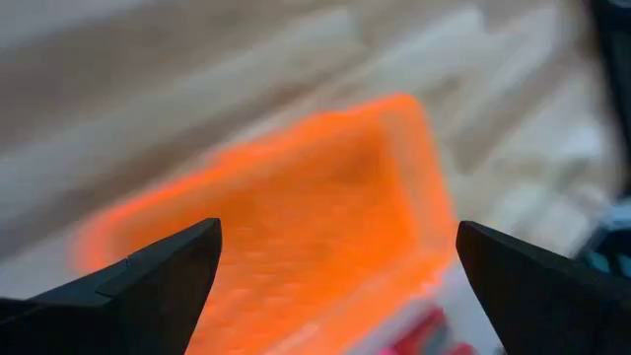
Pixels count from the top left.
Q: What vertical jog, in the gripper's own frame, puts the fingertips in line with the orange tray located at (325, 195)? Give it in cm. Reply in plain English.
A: The gripper should go 3.2 cm down.
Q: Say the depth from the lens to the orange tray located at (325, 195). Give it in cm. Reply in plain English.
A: 22.7 cm from the camera.
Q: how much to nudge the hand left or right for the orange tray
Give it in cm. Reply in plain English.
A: Something like 0.5 cm to the left.
